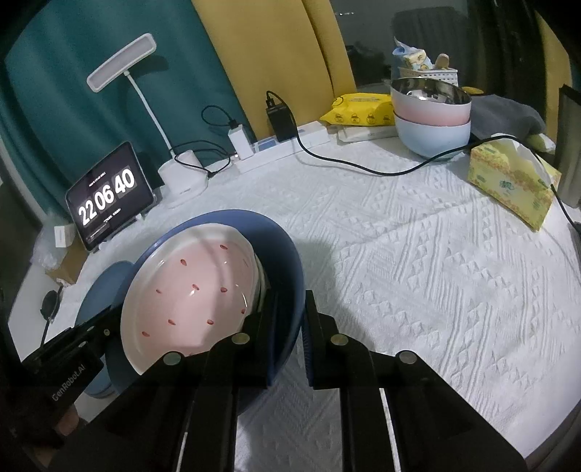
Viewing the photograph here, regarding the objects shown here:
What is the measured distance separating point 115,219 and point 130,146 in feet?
0.564

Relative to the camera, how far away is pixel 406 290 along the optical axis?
0.541ft

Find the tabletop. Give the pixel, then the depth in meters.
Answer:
(417, 254), 0.183 meters

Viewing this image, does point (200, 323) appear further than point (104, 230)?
No

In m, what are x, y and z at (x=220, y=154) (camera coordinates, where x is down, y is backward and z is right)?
(-0.186, -0.463, -0.151)

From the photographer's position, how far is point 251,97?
372 millimetres

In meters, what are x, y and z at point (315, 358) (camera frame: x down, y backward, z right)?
(0.043, -0.071, 0.010)

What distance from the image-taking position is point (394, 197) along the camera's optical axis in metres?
0.241

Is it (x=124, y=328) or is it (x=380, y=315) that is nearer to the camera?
(x=124, y=328)

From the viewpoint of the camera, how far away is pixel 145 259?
0.568 ft

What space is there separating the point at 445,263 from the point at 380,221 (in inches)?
3.33

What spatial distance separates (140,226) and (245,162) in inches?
10.53

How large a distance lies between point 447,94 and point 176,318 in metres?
0.422

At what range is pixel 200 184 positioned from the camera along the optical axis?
416mm

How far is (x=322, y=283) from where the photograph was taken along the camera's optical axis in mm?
199

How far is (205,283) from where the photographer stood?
7.09 inches

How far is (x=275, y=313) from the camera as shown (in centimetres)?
10.3

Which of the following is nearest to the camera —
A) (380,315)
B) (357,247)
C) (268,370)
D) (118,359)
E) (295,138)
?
(268,370)
